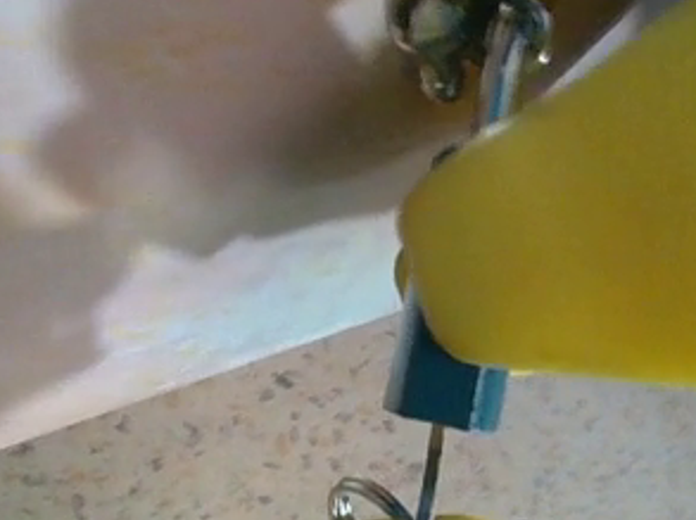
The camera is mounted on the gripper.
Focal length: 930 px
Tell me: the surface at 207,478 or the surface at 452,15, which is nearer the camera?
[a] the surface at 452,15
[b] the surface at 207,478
a
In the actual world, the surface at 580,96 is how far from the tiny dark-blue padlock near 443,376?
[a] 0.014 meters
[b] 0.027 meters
b
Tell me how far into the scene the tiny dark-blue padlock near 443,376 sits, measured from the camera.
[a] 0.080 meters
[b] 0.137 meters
a
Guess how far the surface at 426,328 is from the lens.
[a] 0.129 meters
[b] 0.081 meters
b
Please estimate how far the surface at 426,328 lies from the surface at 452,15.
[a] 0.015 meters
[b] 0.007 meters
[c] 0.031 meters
c
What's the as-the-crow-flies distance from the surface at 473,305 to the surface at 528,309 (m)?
0.005 meters.
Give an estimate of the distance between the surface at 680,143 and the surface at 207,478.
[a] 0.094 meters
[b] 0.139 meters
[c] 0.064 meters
b
